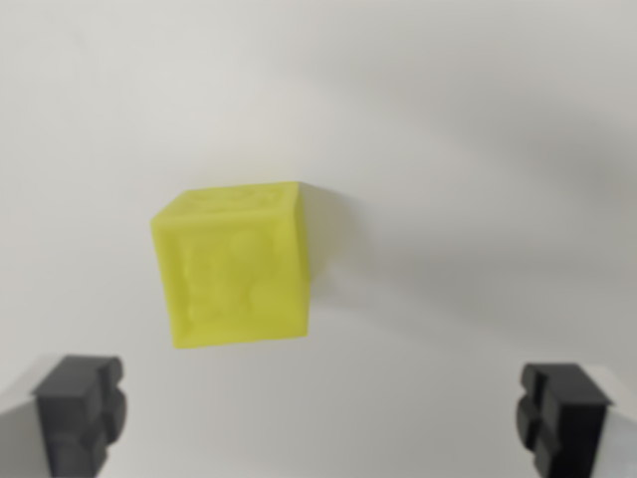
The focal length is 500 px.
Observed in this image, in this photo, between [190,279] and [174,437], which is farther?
[174,437]

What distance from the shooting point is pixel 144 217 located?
0.24 metres

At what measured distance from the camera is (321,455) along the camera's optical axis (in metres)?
0.28

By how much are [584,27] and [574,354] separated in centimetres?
15.7

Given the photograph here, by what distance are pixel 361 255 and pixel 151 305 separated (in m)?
0.11

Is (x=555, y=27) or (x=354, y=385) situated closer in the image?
(x=555, y=27)

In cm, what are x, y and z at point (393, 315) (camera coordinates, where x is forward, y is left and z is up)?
(25.3, -3.4, -3.7)

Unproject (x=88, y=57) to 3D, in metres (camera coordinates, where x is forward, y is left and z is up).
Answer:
(0.218, 0.102, 0.079)

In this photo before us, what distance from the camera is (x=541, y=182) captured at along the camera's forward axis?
0.775 feet

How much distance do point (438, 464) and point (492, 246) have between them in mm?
126

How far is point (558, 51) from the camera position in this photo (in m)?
0.22

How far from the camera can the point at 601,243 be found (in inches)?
9.63

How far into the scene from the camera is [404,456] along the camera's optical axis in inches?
10.85

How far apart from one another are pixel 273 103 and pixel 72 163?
95mm

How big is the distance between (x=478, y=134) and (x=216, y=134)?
0.389 ft

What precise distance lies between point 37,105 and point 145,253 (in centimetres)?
8.0

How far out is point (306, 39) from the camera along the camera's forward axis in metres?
0.22

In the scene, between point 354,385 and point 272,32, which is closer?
point 272,32

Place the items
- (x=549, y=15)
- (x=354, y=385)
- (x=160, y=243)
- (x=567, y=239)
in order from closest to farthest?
(x=160, y=243), (x=549, y=15), (x=567, y=239), (x=354, y=385)

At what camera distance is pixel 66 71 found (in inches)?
8.64

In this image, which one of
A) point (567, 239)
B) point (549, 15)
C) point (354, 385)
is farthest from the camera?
point (354, 385)

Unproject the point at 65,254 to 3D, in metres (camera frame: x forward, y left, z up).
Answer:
(0.242, 0.124, -0.007)

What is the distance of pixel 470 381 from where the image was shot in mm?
264
